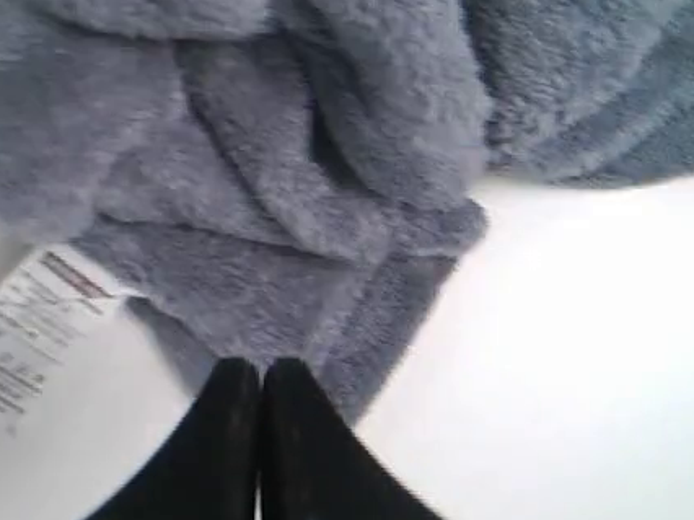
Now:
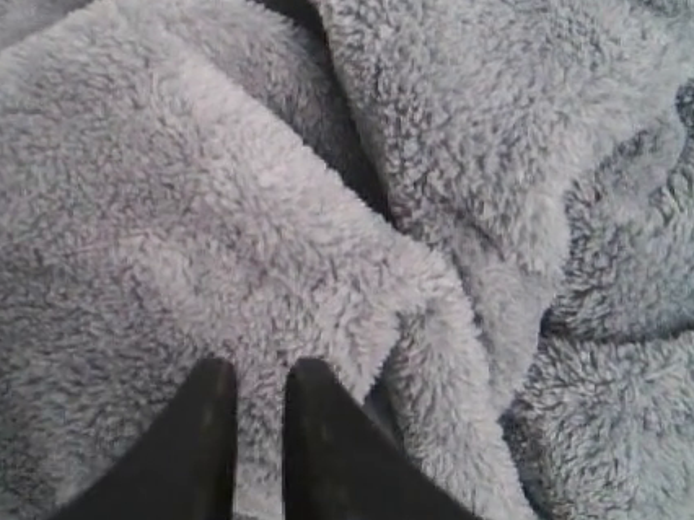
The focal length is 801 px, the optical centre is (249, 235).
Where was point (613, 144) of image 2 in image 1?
out of view
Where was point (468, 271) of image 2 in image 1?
out of view
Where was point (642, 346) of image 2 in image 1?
out of view
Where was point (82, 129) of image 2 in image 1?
out of view
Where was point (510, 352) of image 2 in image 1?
out of view
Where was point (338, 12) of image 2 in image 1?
out of view
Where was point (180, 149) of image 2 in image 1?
out of view
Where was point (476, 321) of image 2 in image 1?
out of view
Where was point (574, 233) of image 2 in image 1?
out of view
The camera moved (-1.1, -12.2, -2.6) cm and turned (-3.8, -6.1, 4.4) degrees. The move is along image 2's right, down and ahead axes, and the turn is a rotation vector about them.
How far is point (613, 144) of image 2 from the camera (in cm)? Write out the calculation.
In image 1: out of view, so can't triangulate
Depth ≈ 16.2 cm
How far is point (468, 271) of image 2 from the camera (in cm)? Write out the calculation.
In image 1: out of view, so can't triangulate
Depth ≈ 16.3 cm
